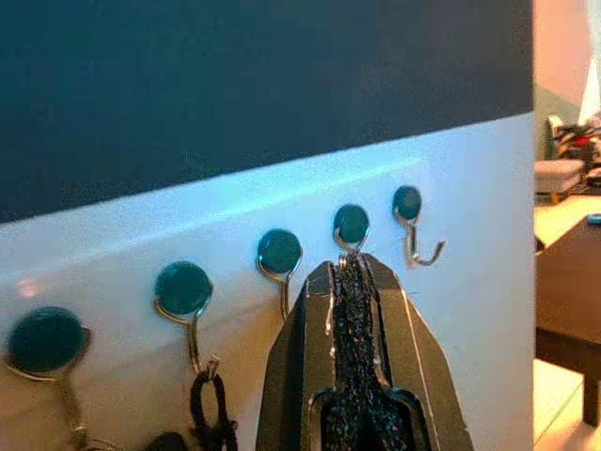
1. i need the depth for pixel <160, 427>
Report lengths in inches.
approximately 4.7 inches
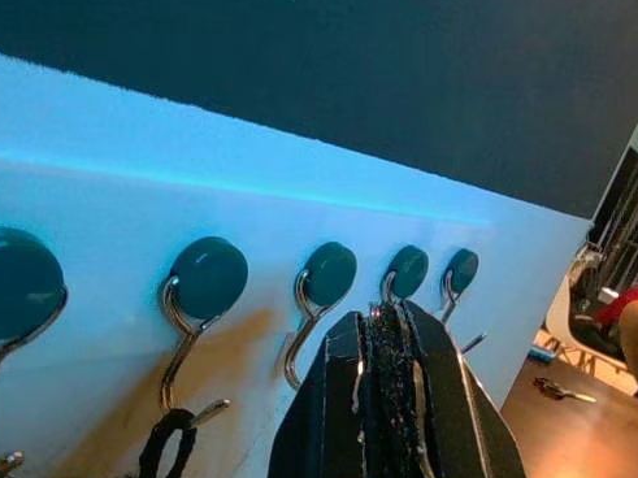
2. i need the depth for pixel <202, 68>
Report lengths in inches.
approximately 3.6 inches
